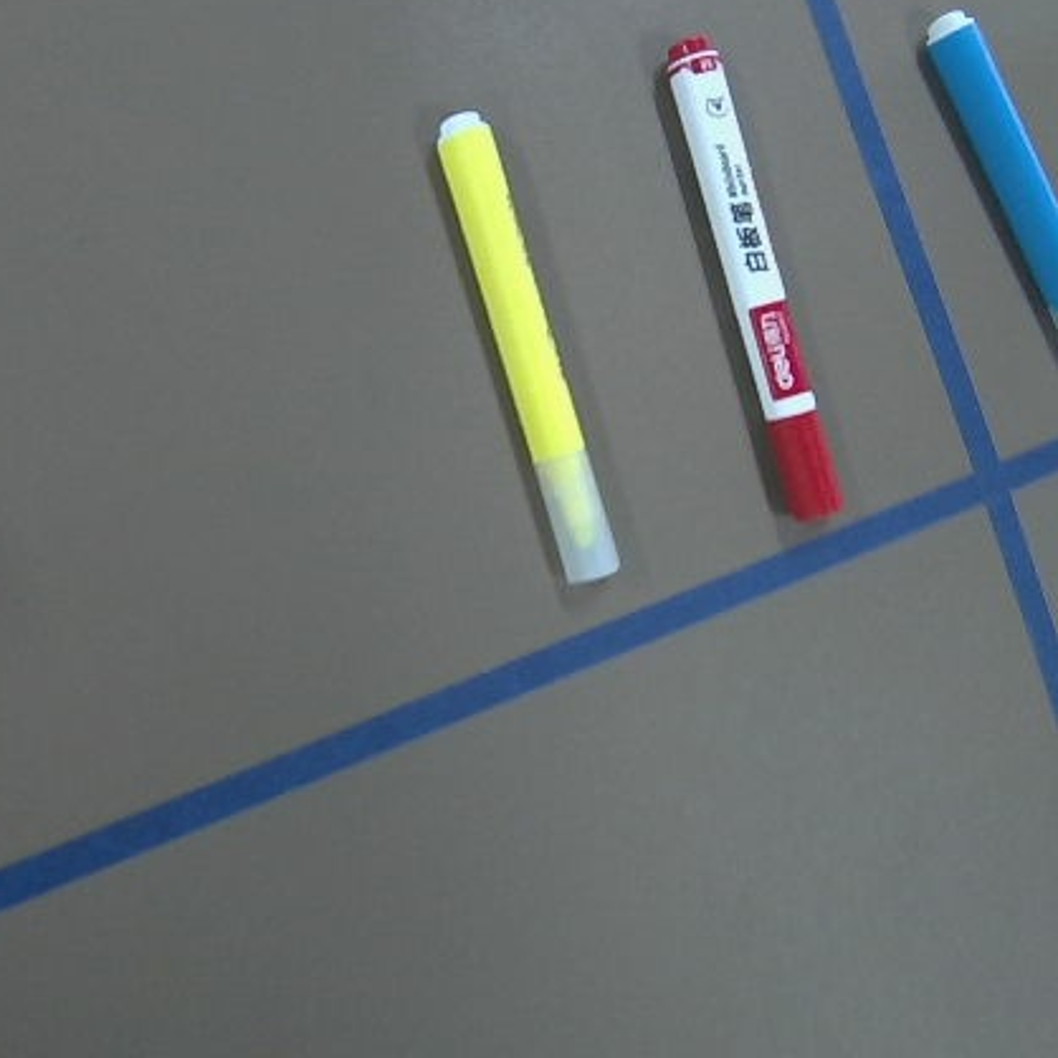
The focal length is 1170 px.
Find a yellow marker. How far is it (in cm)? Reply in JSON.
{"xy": [469, 153], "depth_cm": 31.6}
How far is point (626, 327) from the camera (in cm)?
34.0
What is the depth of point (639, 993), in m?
0.331
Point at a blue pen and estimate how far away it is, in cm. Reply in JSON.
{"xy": [958, 46], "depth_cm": 35.9}
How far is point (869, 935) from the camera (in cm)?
34.9
